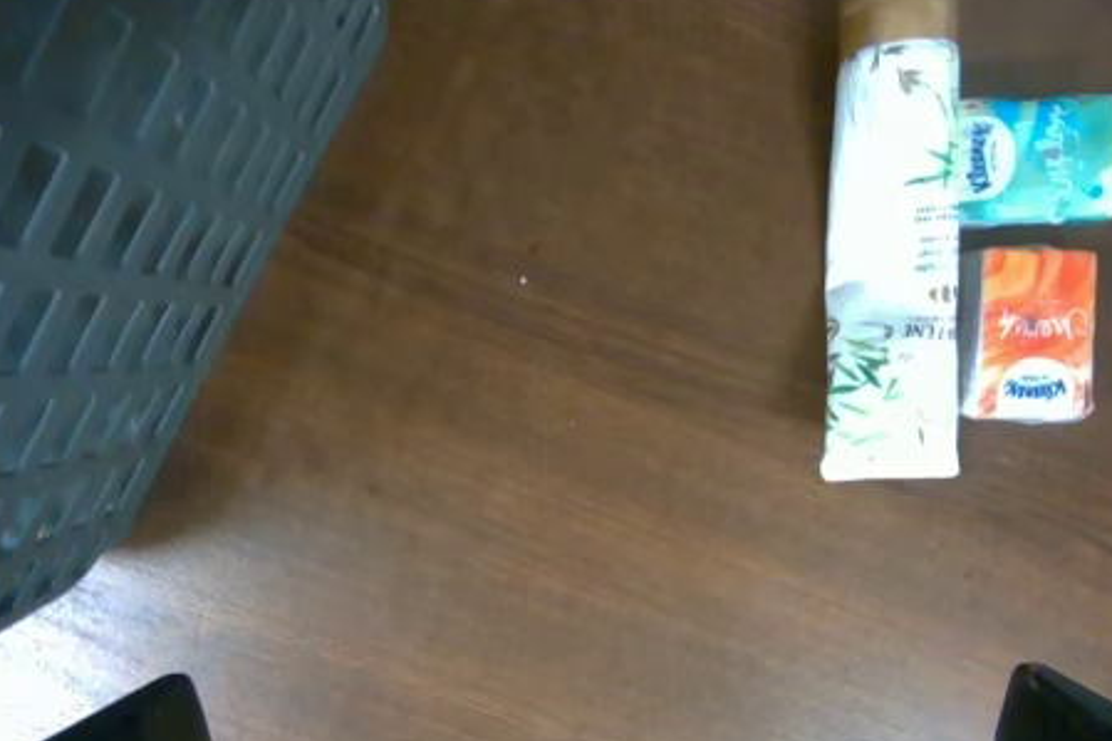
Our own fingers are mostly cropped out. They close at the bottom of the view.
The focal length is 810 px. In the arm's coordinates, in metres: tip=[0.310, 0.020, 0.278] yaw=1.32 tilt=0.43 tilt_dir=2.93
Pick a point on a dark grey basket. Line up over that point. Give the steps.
Dark grey basket: at (38, 306)
Going straight down, the gripper lands at: (618, 484)
Gap right in the picture ≈ -0.161 m
Gap up in the picture ≈ 0.062 m
Picture right, in the arm's axes = (cos(yaw), sin(yaw)) = (cos(1.32), sin(1.32)) = (0.248, 0.969)
Picture up, in the arm's axes = (-sin(yaw), cos(yaw)) = (-0.969, 0.248)
Move = gap right × picture right + gap up × picture up = -0.161 × (0.248, 0.969) + 0.062 × (-0.969, 0.248) = (-0.100, -0.141) m
Goal = tip + move = (0.310, 0.020) + (-0.100, -0.141) = (0.210, -0.121) m
Distance to move = √((-0.100)² + (-0.141)²) = 0.173 m
Lined up to begin with (within 0.02 m)? 0.173 ≥ 0.02, so no
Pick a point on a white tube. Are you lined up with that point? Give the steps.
White tube: at (890, 256)
Going straight down, the gripper lands at: (618, 484)
Gap right in the picture ≈ 0.113 m
Gap up in the picture ≈ 0.101 m
Picture right, in the arm's axes = (cos(yaw), sin(yaw)) = (cos(1.32), sin(1.32)) = (0.248, 0.969)
Picture up, in the arm's axes = (-sin(yaw), cos(yaw)) = (-0.969, 0.248)
Move = gap right × picture right + gap up × picture up = 0.113 × (0.248, 0.969) + 0.101 × (-0.969, 0.248) = (-0.070, 0.135) m
Goal = tip + move = (0.310, 0.020) + (-0.070, 0.135) = (0.240, 0.155) m
Distance to move = √((-0.070)² + 0.135²) = 0.152 m
Lined up (within 0.02 m)? 0.152 ≥ 0.02, so no
